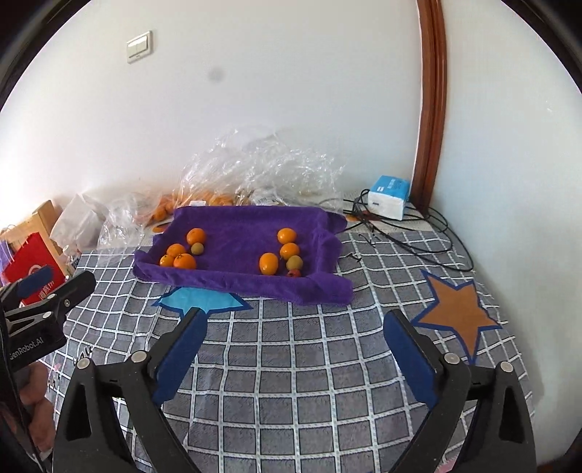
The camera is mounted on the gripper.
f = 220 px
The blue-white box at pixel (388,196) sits 0.471 m from the camera.
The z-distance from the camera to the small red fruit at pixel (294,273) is 0.343 m.
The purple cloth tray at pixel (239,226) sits 0.481 m from the camera.
